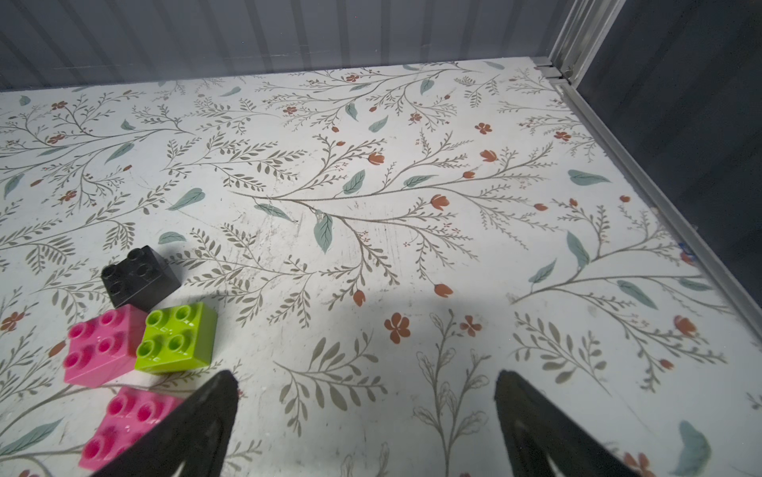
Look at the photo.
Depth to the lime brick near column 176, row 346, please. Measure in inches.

5.9 in

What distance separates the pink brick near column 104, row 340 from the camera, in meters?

0.150 m

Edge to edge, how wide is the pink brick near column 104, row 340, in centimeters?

3.8 cm

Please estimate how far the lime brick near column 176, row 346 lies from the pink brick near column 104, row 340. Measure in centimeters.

4.0 cm

